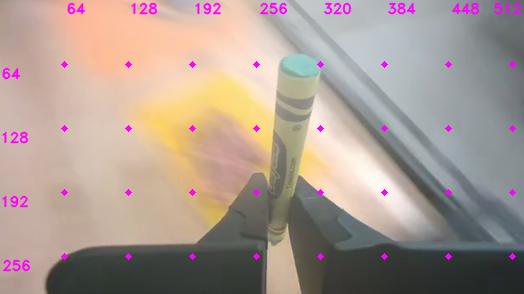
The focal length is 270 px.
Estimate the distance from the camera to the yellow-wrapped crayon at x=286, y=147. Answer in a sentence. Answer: It's 2.8 in away.
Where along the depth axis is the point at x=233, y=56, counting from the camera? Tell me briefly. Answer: 15.9 in or so.
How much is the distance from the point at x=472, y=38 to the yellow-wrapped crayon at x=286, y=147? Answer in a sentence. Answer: I'd say 114.1 in.
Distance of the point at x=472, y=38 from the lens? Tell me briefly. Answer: Around 87.2 in.
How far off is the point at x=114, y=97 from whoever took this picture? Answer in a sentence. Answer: Its depth is about 12.9 in.
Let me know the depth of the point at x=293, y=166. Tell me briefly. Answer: Looks like 3.0 in.
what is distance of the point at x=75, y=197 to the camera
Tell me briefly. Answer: Estimated at 10.2 in.
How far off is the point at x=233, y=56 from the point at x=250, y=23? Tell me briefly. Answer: Straight line: 3.7 in.
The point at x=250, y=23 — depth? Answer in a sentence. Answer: It's roughly 17.9 in from the lens.
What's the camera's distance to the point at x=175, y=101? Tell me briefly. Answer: Close to 13.3 in.
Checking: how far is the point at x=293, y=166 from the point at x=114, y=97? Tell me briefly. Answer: Somewhere around 12.7 in.
